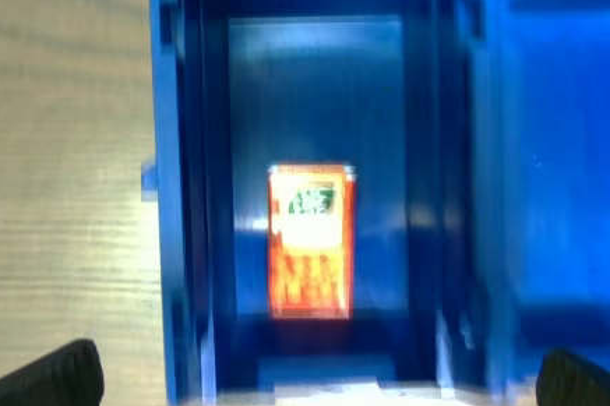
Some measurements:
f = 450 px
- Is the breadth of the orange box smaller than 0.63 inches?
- No.
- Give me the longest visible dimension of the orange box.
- That's around 2.3 inches.
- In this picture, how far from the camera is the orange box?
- Maybe 6.5 inches.
